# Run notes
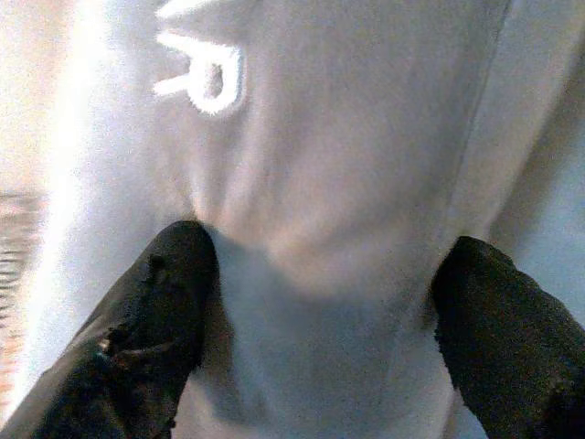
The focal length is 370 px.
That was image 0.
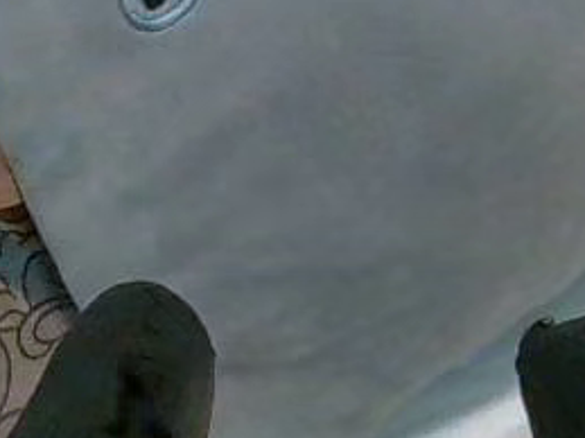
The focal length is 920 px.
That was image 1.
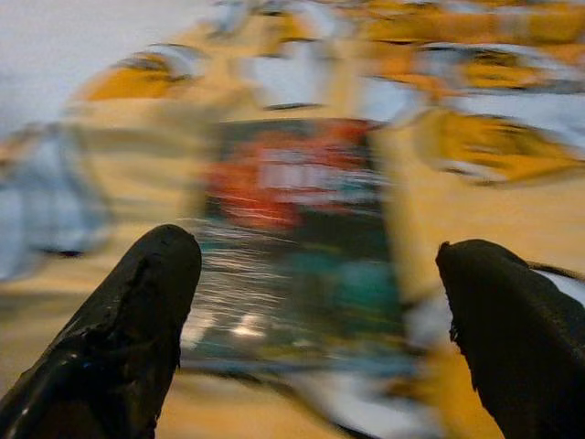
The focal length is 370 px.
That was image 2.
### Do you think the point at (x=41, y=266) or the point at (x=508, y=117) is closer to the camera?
point at (x=41, y=266)

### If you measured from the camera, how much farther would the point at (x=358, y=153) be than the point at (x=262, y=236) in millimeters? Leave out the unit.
49

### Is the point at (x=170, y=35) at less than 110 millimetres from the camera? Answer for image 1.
Nope

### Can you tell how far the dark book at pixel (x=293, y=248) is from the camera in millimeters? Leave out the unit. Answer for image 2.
238

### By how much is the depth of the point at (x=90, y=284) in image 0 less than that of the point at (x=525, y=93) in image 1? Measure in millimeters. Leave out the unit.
168

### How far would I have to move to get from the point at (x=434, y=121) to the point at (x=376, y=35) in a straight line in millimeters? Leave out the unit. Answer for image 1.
30

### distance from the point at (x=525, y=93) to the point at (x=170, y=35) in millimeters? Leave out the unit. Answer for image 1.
103

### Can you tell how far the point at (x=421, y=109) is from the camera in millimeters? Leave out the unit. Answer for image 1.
260

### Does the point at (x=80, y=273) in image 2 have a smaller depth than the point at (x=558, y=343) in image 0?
Nope

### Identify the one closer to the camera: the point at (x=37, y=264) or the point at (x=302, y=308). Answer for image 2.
point at (x=302, y=308)

